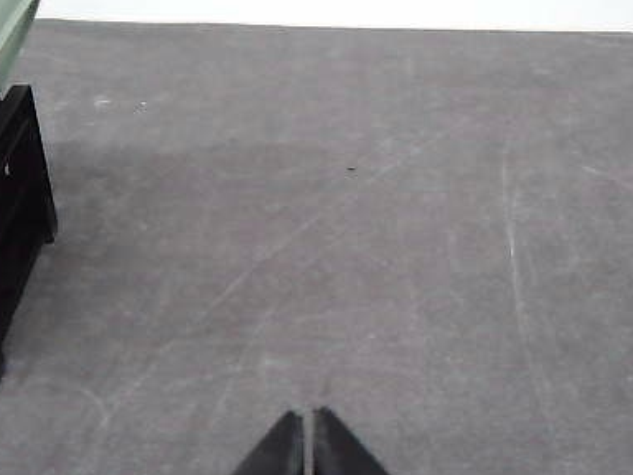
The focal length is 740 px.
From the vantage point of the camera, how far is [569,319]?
0.338m

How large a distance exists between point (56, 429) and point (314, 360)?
0.338 ft

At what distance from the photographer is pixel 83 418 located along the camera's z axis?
276 mm

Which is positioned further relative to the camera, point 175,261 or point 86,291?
point 175,261

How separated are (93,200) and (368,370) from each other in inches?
7.68

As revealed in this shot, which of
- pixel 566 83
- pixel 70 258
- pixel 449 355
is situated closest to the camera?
pixel 449 355

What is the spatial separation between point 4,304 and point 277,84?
31.6 centimetres

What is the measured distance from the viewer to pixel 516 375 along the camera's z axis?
305 mm

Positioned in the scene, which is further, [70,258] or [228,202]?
[228,202]

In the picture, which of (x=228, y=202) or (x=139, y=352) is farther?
(x=228, y=202)

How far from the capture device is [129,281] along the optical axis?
35.0 cm

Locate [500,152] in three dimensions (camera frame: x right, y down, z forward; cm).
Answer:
(11.8, -5.5, 48.4)

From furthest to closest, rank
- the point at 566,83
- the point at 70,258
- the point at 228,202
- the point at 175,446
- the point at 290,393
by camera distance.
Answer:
1. the point at 566,83
2. the point at 228,202
3. the point at 70,258
4. the point at 290,393
5. the point at 175,446

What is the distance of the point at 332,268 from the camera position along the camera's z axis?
1.200 feet

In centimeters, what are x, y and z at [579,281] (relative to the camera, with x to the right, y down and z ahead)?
(12.8, 2.1, 36.4)

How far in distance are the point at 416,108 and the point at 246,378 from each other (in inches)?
11.96

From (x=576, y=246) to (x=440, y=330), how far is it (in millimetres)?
109

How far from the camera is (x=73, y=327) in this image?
320mm

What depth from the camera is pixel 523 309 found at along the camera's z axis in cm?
34.3

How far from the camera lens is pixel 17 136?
317 mm

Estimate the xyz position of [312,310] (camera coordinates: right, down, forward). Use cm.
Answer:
(-0.2, 3.3, 33.6)

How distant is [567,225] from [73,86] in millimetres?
360

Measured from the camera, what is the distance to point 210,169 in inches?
17.64
